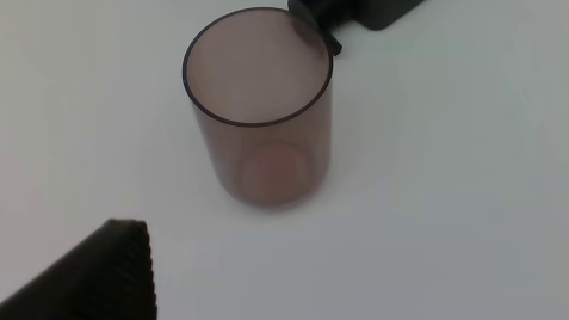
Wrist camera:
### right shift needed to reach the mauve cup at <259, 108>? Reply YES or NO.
NO

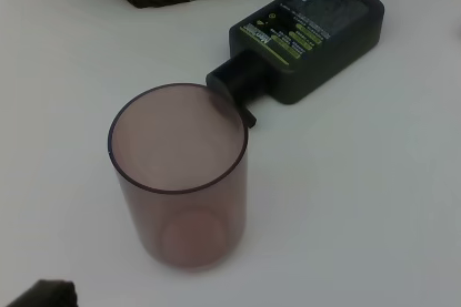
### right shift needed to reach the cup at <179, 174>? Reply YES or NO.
NO

